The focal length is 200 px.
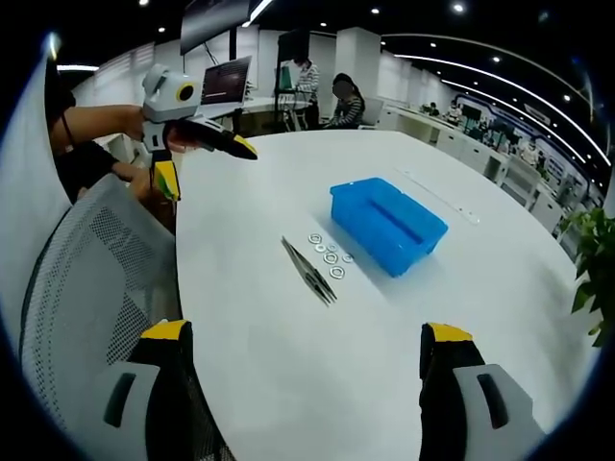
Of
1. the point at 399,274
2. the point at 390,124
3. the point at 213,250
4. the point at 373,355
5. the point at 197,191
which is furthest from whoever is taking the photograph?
the point at 390,124

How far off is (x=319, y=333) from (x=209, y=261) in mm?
175

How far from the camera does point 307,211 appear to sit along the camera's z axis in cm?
35.6

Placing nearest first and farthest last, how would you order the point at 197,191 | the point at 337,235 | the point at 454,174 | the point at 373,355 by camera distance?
the point at 373,355 < the point at 337,235 < the point at 197,191 < the point at 454,174

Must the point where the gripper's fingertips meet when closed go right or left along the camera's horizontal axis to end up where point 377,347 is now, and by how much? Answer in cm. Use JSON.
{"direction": "right", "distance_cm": 6.8}

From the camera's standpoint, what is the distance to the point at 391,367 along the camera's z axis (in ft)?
0.540

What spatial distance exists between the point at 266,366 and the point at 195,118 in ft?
1.081

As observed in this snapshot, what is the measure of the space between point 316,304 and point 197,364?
0.151m

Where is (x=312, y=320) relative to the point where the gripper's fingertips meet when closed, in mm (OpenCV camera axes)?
(0, 32, 82)

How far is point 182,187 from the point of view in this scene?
1.354ft

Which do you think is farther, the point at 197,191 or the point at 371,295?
the point at 197,191

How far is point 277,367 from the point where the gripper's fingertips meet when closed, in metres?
0.085

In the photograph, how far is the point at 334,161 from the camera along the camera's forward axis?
0.545 meters

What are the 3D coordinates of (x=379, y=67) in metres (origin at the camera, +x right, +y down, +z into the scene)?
(1.531, -3.652, 3.116)

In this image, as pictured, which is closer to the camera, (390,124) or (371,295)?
(371,295)

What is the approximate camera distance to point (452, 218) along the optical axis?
0.376 m

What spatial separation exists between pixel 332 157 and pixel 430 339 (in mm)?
560

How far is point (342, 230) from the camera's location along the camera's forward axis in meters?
0.324

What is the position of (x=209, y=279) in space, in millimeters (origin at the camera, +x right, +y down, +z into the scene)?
(-128, 57, 236)

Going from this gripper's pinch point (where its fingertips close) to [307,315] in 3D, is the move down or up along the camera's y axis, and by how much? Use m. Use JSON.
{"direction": "down", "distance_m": 0.027}

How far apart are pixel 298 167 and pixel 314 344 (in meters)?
0.424

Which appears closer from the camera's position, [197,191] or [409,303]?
[409,303]

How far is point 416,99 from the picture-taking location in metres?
4.242

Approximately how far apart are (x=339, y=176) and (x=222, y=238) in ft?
1.029

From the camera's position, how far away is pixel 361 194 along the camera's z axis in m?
0.362

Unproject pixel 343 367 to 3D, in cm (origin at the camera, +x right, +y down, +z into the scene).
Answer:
(3.4, 13.1, 16.8)

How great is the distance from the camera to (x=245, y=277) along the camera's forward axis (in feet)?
0.803
